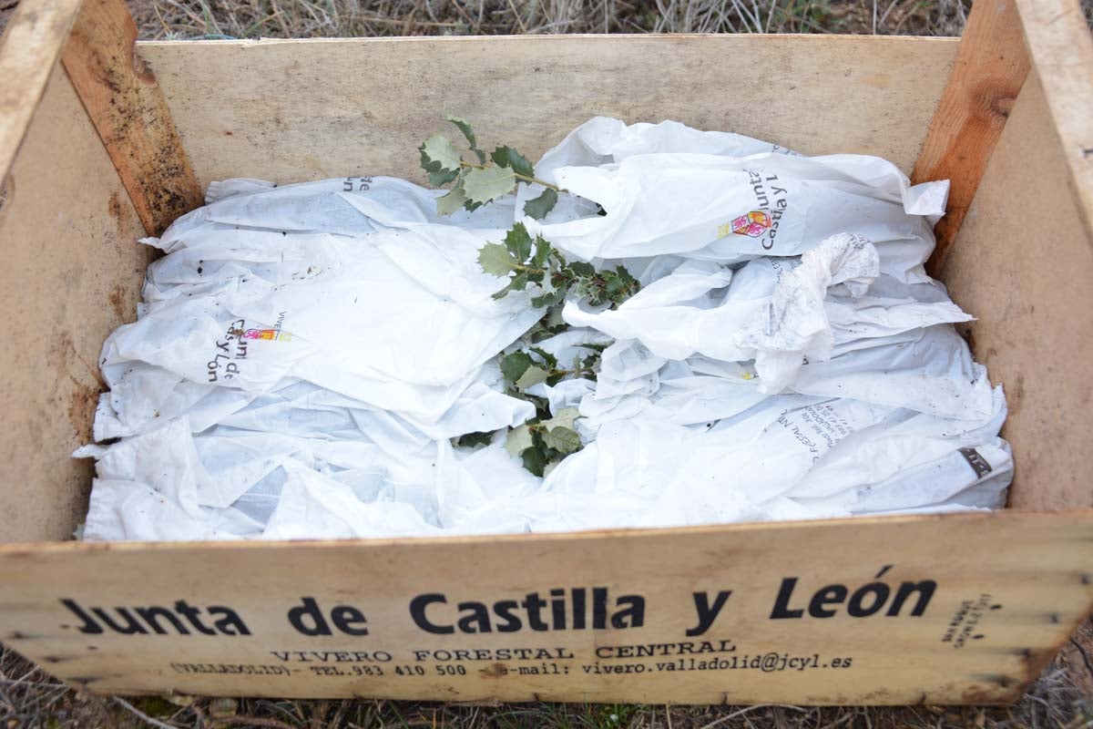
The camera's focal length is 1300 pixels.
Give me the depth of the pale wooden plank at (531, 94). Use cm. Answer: About 80.1 cm
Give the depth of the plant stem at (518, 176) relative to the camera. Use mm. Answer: About 785 mm
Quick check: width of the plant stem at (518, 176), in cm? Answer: About 0.4 cm
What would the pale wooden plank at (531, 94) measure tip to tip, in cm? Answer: About 47.1 cm
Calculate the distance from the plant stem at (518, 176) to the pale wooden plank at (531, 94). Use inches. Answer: About 2.2 in
